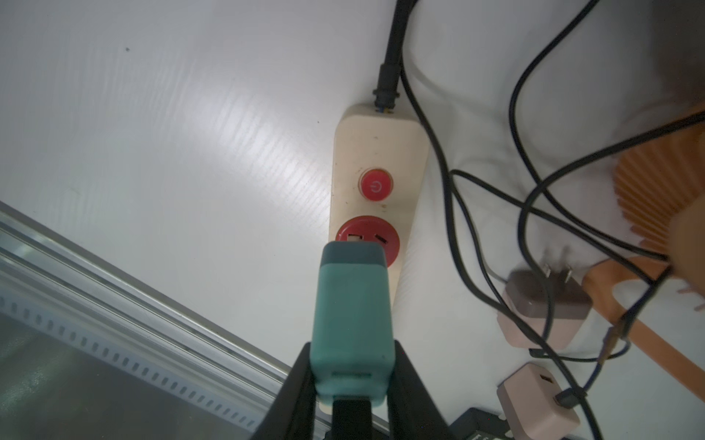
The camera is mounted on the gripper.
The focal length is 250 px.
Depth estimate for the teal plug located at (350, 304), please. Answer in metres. 0.078 m
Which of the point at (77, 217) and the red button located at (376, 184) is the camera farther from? the point at (77, 217)
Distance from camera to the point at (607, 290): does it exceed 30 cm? no
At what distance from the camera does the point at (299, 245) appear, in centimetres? 18.2 cm
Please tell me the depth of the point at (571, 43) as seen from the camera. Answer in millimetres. 116 mm
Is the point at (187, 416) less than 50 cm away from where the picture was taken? yes
